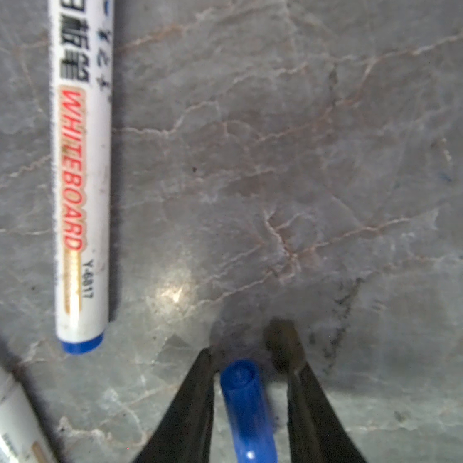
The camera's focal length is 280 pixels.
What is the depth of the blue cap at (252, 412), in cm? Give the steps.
Real size ~ 1.3 cm
Edge pixels: (228, 417), (268, 409)
Size in the image = sqrt((268 - 228)**2 + (417 - 409)**2) = 41 px
Distance from the camera = focal length * real size / size in the image = 280 * 1.3 / 41 = 8.9 cm
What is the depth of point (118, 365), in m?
0.10
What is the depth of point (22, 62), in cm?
7.9
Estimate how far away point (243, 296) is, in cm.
9.1
